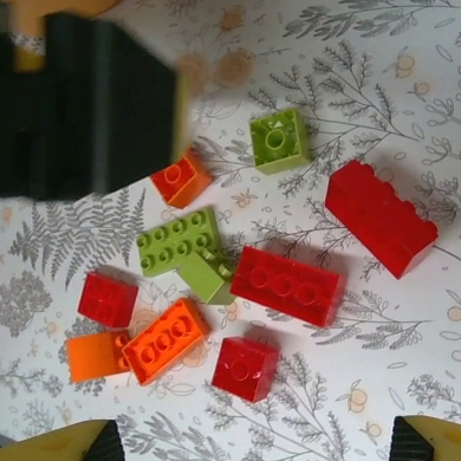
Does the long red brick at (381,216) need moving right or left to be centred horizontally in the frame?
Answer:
Left.
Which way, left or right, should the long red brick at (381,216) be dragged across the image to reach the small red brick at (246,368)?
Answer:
Left.
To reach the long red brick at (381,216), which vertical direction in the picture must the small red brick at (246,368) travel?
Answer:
Up.
